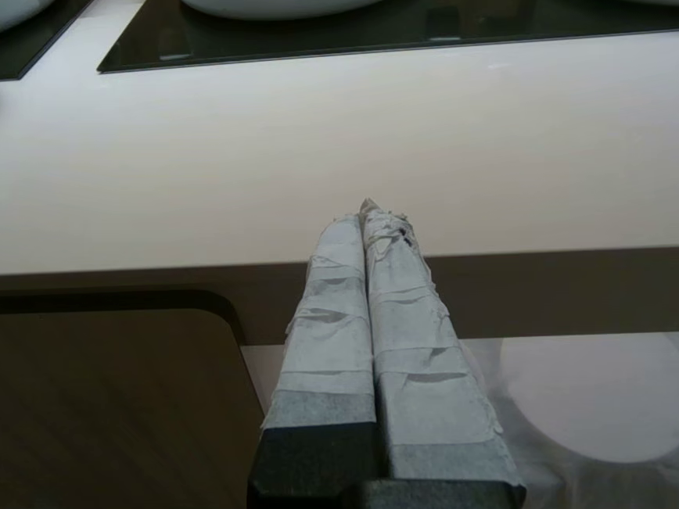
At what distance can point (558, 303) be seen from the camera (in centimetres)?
31.6

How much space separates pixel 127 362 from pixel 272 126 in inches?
8.02

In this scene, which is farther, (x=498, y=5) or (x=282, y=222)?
(x=498, y=5)

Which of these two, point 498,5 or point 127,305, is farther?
point 498,5

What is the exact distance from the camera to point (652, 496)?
2.025 ft

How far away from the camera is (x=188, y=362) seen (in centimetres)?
35.6

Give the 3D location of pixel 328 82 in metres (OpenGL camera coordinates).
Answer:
(-0.010, 0.143, -0.417)

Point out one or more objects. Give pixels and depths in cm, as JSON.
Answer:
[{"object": "closed cabinet door", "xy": [15, 408], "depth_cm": 41.1}]

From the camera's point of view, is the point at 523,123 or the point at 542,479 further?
the point at 542,479

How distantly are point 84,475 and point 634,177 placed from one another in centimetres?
59.3

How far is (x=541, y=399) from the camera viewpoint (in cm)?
65.7

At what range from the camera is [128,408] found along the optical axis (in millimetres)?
411

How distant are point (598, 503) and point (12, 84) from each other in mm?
803

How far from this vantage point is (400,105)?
38.7cm

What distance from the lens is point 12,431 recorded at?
446mm

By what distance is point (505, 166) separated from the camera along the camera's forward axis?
1.089 feet

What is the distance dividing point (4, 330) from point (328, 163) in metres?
0.24

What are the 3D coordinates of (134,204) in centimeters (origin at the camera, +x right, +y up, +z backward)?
(-13.3, 3.2, -32.1)
